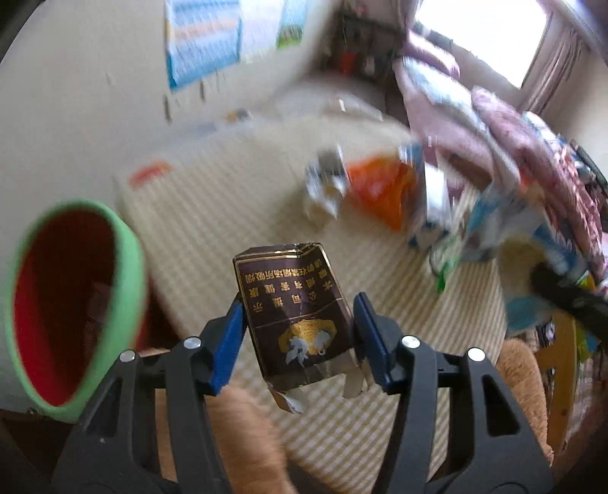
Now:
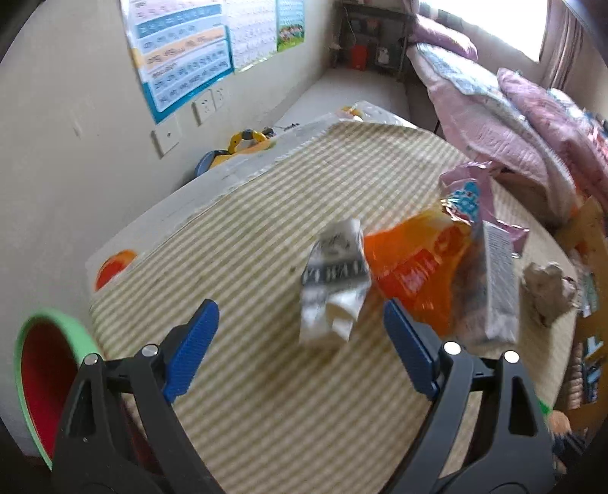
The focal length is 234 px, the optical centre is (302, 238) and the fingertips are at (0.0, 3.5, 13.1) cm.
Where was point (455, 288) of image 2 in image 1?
[405, 204]
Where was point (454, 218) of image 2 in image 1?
[402, 162]
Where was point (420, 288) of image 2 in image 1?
[380, 192]
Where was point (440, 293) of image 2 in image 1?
[394, 198]
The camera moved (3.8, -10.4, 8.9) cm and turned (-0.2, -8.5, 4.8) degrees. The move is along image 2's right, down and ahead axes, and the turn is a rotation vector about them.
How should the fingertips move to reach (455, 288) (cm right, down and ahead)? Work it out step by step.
In image 1: (405, 204)
Lens distortion: too large to triangulate
Depth ≈ 17.0 cm
Right of the camera ≈ 13.4 cm
Down from the camera ≈ 4.4 cm
From the fingertips = (right, down, depth) - fingertips = (13.4, 4.4, 17.0) - (0.0, 3.5, 13.1) = (13.4, 0.9, 3.9) cm
Between the fingers? no
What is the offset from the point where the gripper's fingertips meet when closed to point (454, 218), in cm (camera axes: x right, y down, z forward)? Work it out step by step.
In image 1: (402, 162)
Lens distortion: too large to triangulate
Depth ≈ 16.4 cm
Right of the camera ≈ 12.6 cm
Down from the camera ≈ -1.6 cm
From the fingertips = (right, down, depth) - fingertips = (12.6, -1.6, 16.4) - (0.0, 3.5, 13.1) = (12.6, -5.1, 3.3) cm
Between the fingers? no
